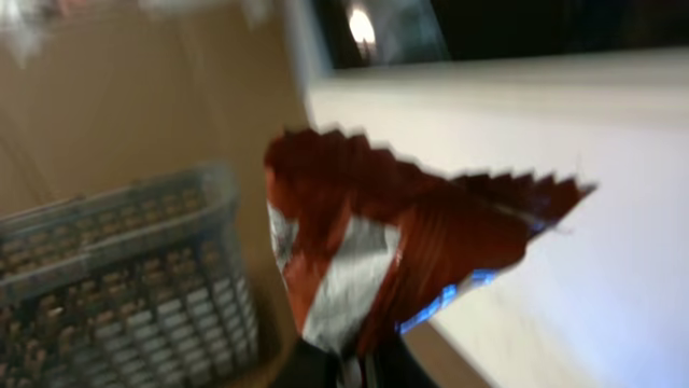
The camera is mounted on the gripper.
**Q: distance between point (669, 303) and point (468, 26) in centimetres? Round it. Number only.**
32

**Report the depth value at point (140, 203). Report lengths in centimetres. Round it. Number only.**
60

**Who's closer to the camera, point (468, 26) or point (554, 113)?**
point (554, 113)

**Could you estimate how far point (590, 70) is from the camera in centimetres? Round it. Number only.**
23

